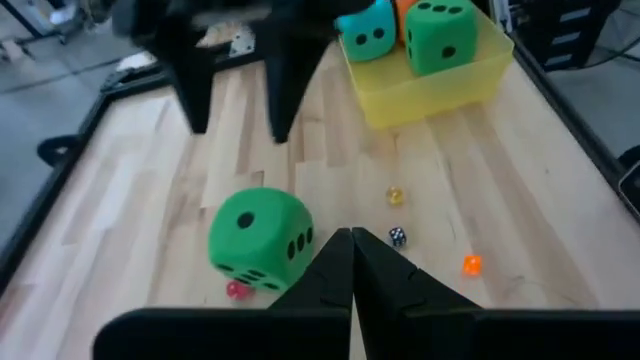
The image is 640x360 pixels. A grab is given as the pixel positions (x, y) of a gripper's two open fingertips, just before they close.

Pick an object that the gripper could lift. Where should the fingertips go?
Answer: [[381, 240], [416, 236]]

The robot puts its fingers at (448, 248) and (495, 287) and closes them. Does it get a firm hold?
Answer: Yes

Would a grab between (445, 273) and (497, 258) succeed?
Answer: Yes

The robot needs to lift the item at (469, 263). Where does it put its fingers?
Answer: [[472, 284], [473, 249]]

